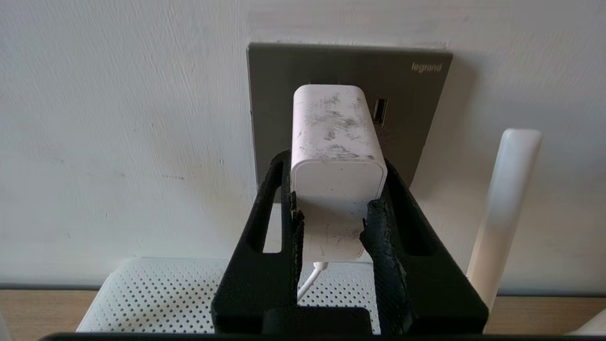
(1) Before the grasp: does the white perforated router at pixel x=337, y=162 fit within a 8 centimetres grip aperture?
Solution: Yes.
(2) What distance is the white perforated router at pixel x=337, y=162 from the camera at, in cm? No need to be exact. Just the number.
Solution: 10
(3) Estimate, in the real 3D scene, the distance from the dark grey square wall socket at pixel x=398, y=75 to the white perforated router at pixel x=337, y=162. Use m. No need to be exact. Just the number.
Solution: 0.07
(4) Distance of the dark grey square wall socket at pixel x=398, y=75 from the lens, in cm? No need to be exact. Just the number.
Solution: 14
